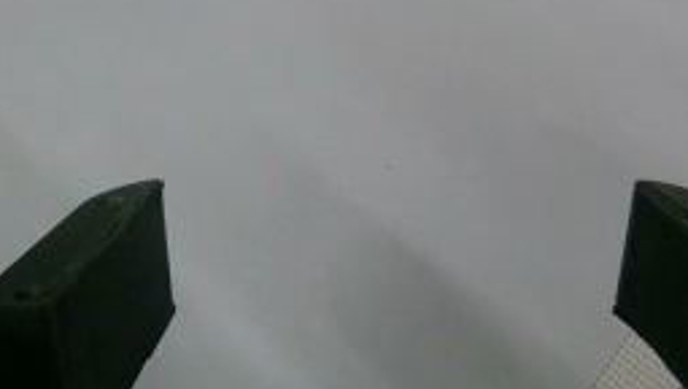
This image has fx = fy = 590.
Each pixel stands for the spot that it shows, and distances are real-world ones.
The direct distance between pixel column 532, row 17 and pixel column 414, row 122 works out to 52 millimeters.
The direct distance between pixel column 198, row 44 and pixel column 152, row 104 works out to 24 millimeters.
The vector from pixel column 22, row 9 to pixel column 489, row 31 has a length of 150 millimeters.
